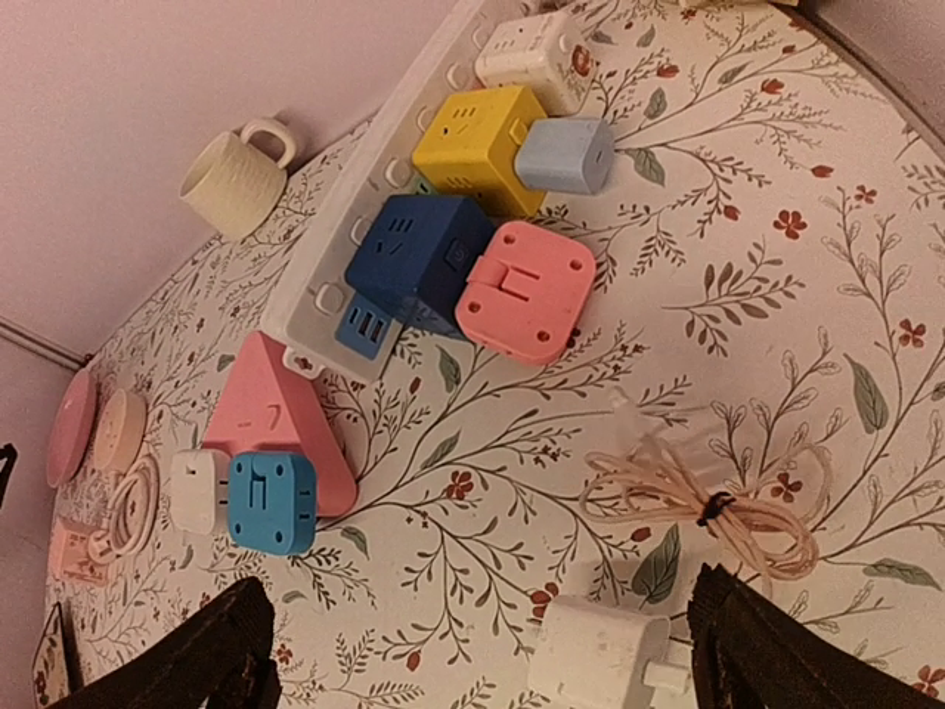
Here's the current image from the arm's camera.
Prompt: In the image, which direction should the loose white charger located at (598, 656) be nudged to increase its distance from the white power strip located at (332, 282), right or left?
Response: right

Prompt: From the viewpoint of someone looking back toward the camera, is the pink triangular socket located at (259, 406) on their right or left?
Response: right

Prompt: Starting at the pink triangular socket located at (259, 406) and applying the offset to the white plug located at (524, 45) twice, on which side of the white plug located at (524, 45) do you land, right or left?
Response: right

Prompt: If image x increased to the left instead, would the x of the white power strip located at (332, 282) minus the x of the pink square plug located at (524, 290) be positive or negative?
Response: positive

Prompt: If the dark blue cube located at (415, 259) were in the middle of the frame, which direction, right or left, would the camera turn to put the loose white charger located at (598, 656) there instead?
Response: right

